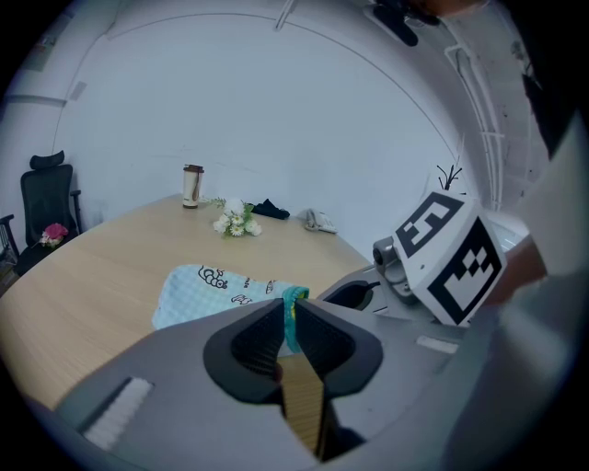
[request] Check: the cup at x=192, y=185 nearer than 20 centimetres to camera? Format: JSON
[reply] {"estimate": false}
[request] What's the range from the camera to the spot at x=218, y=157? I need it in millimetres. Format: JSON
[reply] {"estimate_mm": 714}
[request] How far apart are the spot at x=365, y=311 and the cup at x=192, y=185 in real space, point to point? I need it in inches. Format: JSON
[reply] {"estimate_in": 26.9}
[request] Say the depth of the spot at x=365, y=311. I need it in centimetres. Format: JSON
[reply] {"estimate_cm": 10.2}
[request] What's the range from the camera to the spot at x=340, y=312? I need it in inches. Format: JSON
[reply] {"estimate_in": 3.2}
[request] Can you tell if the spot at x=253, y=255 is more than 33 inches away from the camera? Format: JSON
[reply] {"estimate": false}
